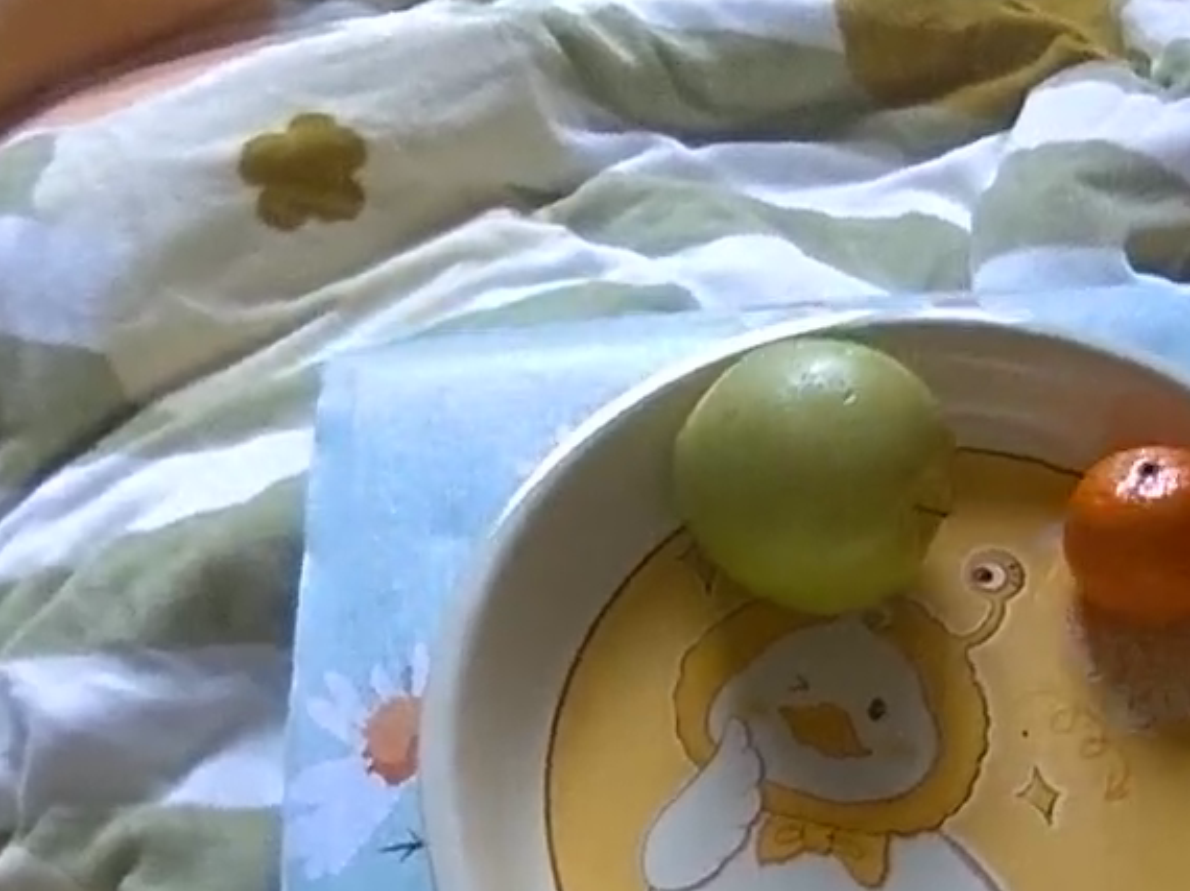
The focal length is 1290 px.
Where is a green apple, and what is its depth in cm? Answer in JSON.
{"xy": [821, 449], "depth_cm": 23.8}
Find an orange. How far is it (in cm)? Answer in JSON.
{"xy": [1157, 526], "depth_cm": 24.3}
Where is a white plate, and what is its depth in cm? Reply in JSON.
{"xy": [1065, 403], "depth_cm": 27.7}
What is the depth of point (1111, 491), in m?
0.251
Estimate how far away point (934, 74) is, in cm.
65.5
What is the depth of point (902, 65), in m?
0.655
